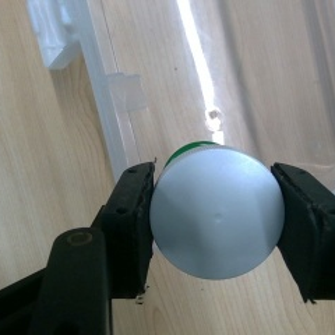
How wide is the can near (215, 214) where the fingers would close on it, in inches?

1.5 inches

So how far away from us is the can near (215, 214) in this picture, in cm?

8.9 centimetres

